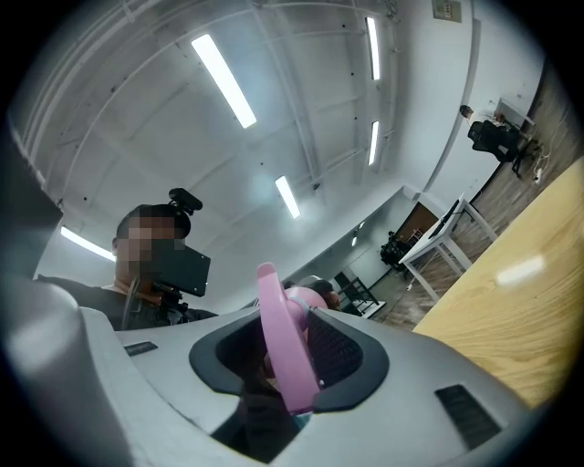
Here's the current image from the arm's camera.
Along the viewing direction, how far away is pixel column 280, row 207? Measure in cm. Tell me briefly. In camera coordinates, pixel column 280, row 207 has a depth of 424.8cm.
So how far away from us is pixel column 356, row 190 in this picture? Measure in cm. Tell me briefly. From the lens, pixel column 356, row 190 is about 494.6cm away.
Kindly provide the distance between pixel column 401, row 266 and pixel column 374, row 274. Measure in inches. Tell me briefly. The actual distance between pixel column 401, row 266 and pixel column 374, row 274 is close to 82.6in.
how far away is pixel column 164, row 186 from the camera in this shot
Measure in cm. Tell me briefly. The distance between the lens and pixel column 164, row 186 is 213.9cm.
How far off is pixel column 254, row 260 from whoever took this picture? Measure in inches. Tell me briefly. The distance between the lens and pixel column 254, row 260 is 189.5in.
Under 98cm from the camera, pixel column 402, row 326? no
